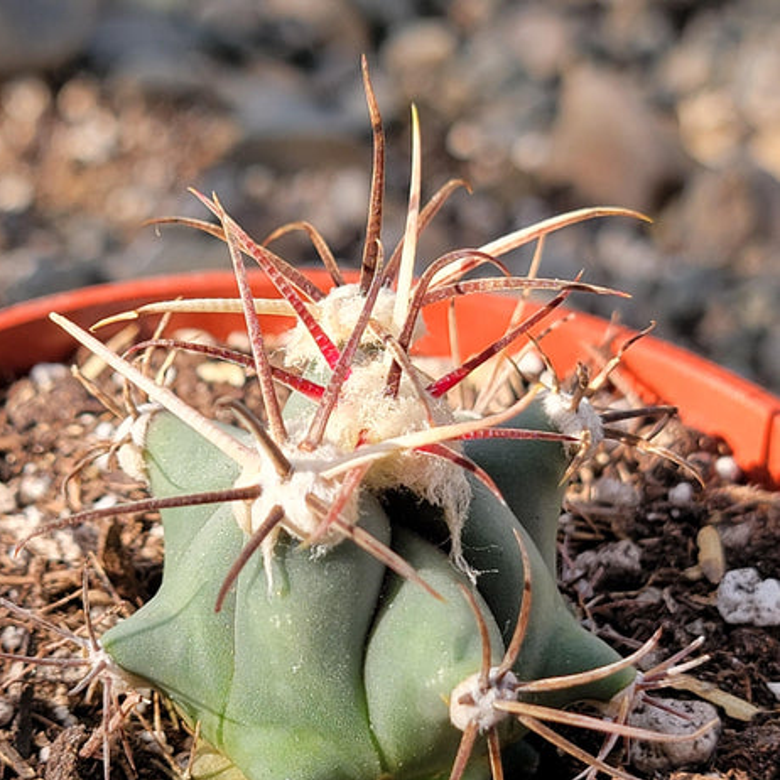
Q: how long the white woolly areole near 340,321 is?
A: 1.0 cm
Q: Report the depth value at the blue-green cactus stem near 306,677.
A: 14.8 cm
